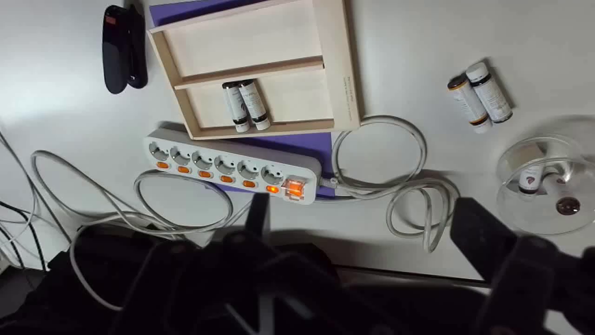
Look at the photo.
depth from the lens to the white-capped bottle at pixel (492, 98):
419 mm
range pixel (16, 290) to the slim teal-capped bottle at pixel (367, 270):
No slim teal-capped bottle in view
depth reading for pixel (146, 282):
93 mm
